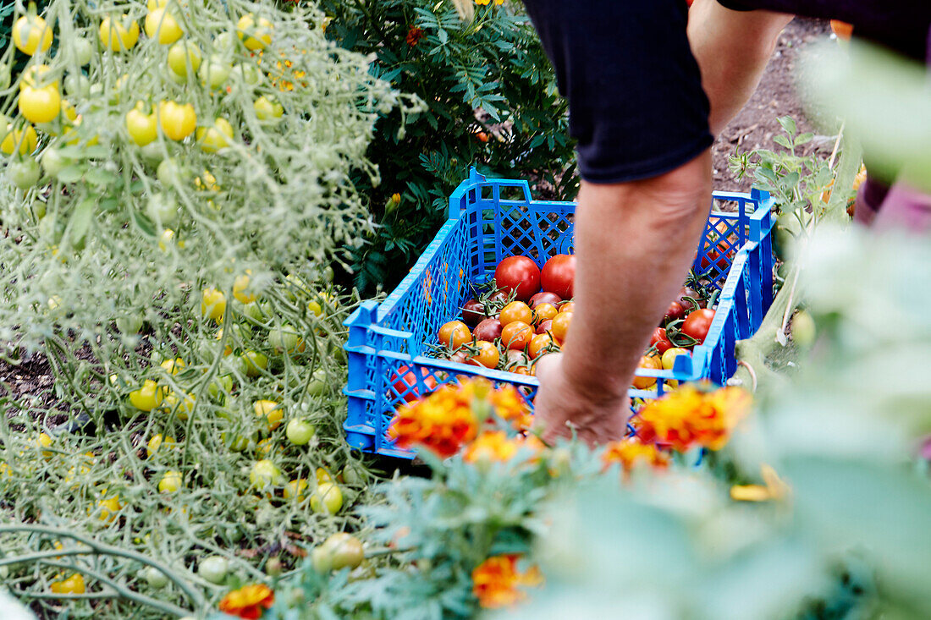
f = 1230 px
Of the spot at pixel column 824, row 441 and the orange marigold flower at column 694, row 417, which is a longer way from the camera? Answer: orange marigold flower at column 694, row 417
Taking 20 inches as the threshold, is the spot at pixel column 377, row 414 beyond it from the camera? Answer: Yes.
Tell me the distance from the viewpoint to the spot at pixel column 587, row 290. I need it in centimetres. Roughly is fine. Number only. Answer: 85
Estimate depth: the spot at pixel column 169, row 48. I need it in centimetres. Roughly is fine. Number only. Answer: 83
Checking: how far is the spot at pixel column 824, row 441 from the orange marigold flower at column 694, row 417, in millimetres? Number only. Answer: 240
